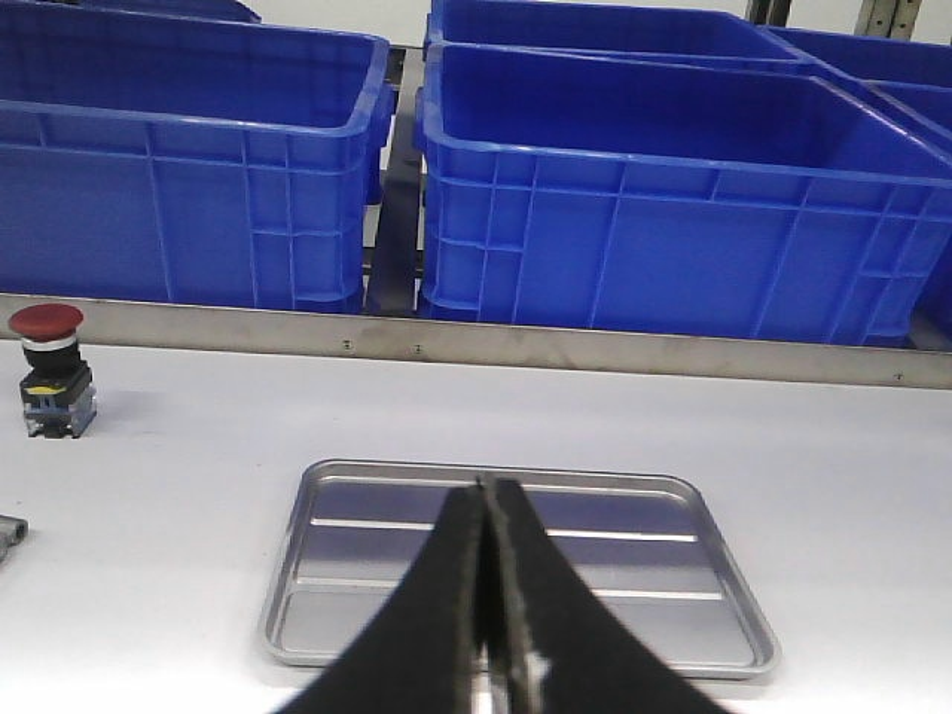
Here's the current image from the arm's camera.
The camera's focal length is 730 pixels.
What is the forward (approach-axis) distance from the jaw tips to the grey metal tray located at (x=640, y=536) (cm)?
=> approximately 25 centimetres
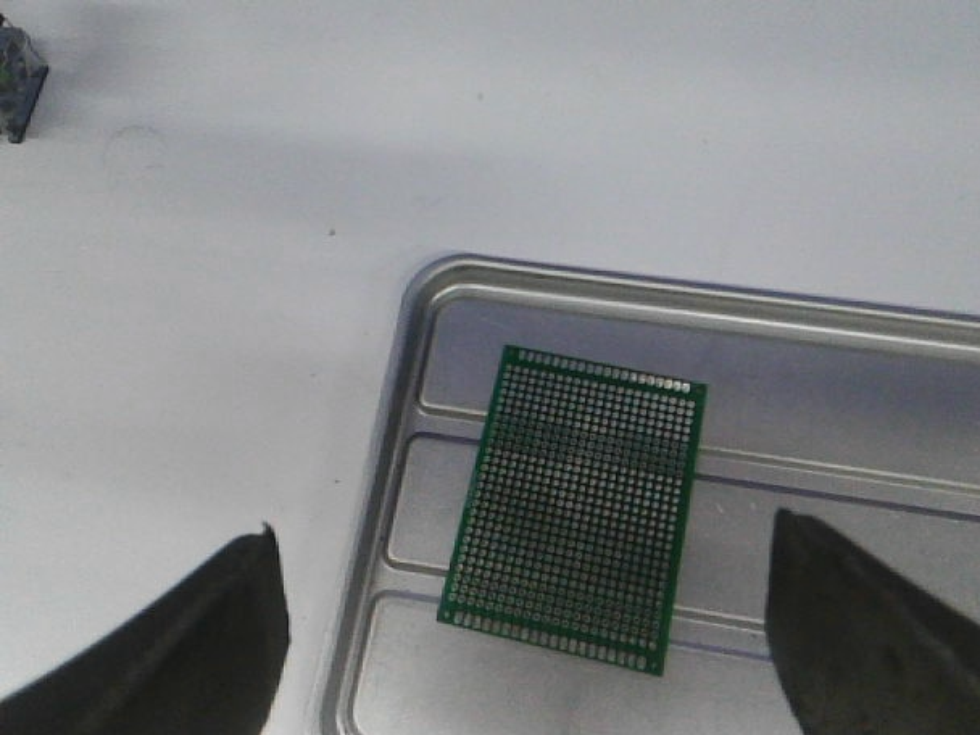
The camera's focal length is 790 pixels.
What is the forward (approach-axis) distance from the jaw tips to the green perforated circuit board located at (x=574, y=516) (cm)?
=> approximately 9 centimetres
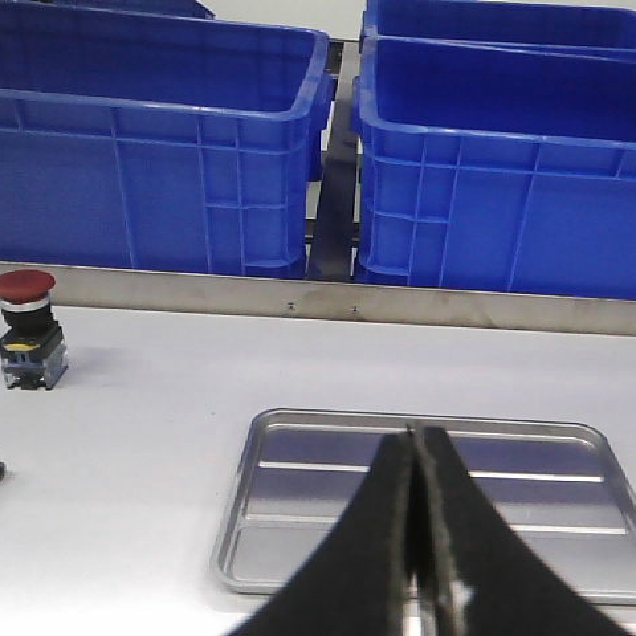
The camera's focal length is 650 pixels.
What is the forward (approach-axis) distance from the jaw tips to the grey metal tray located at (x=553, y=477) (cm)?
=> approximately 25 centimetres
